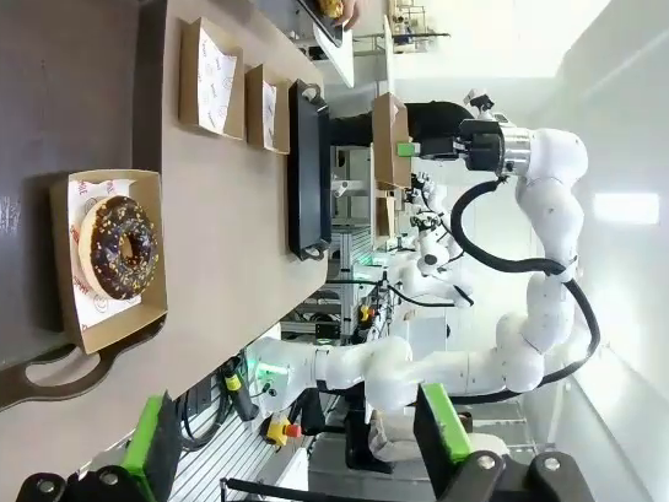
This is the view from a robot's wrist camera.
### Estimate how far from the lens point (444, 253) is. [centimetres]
roughly 232.3 centimetres

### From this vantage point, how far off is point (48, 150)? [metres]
roughly 0.307 metres

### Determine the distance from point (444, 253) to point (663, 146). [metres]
roughly 1.498 metres

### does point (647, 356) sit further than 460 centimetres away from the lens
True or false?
false

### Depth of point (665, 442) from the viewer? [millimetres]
roughly 1856 millimetres

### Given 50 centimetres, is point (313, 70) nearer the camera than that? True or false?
false

